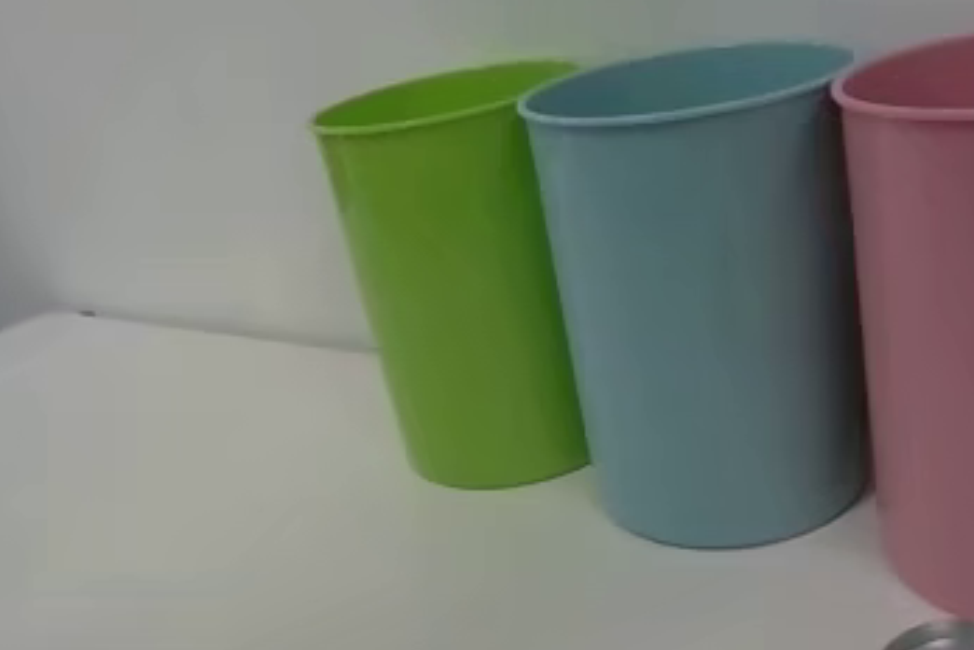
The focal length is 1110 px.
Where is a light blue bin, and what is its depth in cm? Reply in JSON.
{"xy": [701, 245], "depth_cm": 48.1}
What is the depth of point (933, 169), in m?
0.39
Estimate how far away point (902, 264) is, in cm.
42.5
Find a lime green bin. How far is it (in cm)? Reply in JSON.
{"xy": [440, 208], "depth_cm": 57.6}
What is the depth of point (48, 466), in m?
0.81
